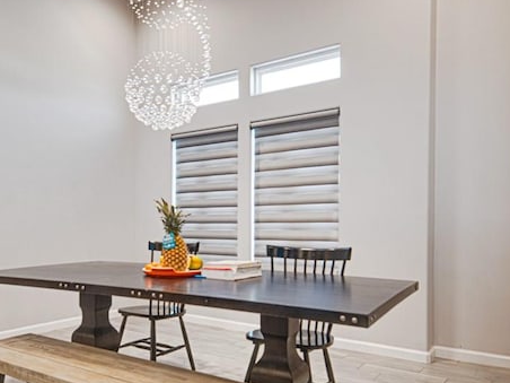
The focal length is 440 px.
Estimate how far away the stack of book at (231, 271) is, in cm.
230.7
